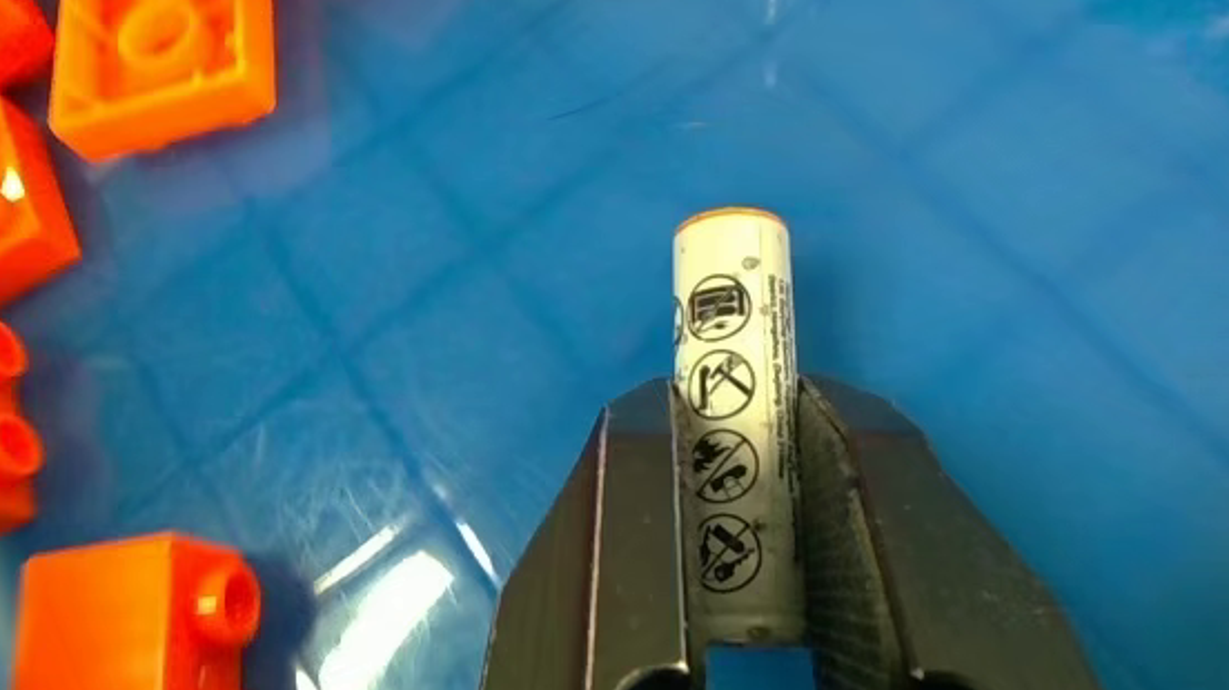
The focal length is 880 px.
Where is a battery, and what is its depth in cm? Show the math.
Location: (733, 419)
Endpoints: (730, 210), (742, 644)
Apparent size = sqrt((742 - 730)^2 + (644 - 210)^2) = 434 px
Actual size: about 4.8 cm
Distance = focal length * actual size / apparent size = 880 * 4.8 / 434 = 9.7 cm
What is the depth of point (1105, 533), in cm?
10.0
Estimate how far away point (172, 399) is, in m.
0.124
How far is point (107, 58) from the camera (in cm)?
14.1
